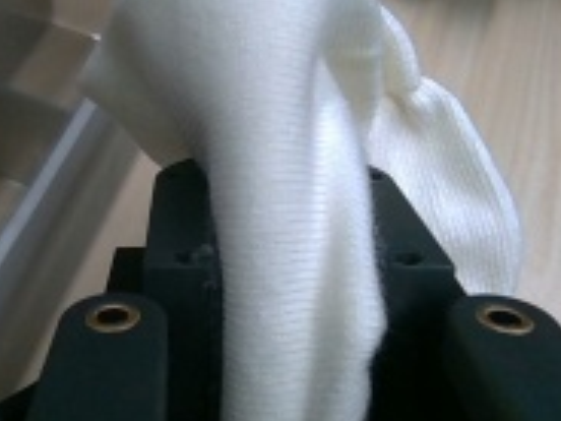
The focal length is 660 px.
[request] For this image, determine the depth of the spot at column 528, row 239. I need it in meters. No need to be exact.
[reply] around 0.24 meters
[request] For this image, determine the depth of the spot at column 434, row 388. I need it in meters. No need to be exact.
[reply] around 0.08 meters
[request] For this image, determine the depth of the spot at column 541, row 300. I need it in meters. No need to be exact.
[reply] around 0.23 meters
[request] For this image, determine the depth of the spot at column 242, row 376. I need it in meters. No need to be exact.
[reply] around 0.08 meters
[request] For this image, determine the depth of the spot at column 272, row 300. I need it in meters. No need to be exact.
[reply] around 0.08 meters
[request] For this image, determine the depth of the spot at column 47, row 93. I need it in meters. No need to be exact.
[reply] around 0.23 meters
